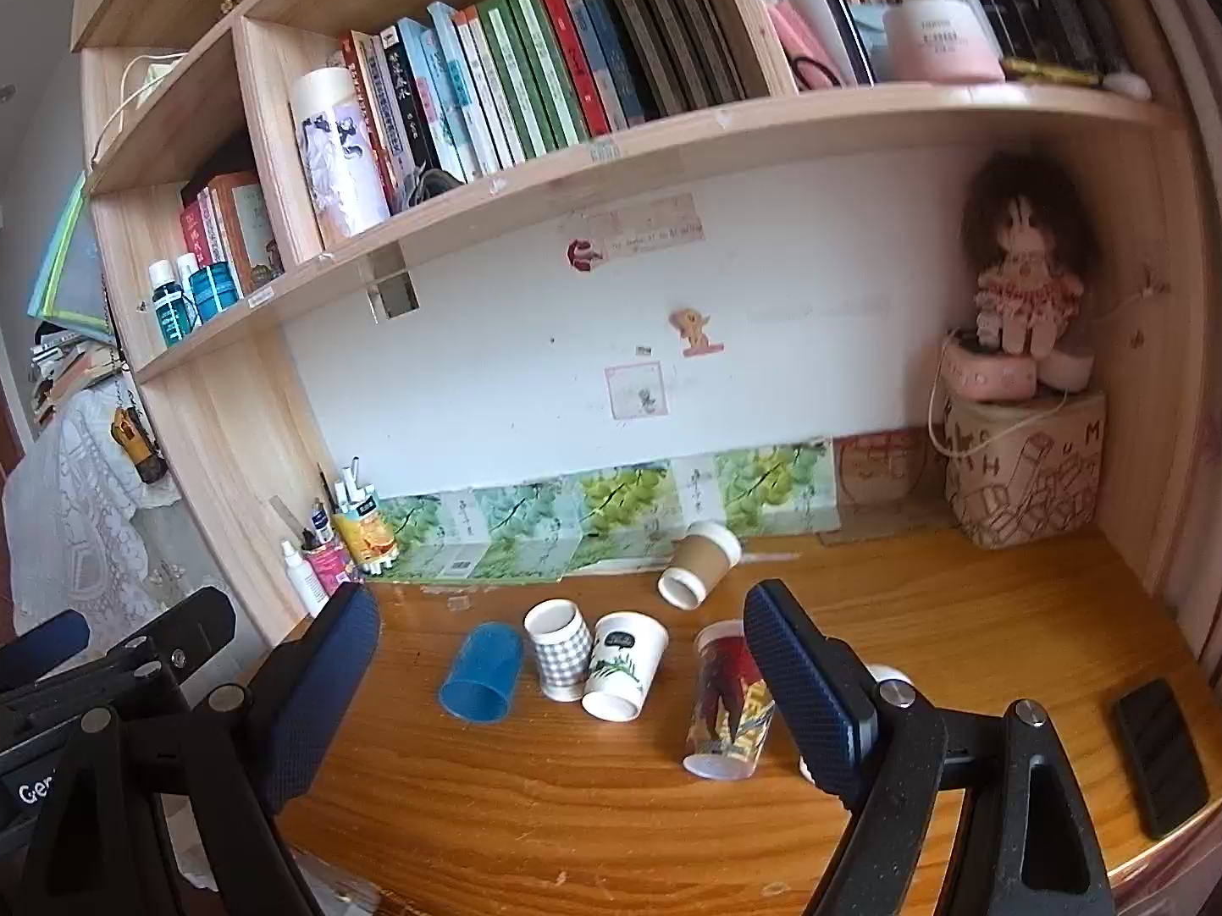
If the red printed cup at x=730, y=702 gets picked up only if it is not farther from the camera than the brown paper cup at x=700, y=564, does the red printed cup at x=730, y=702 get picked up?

yes

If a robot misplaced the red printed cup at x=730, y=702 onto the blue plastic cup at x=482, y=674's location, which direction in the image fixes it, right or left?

right

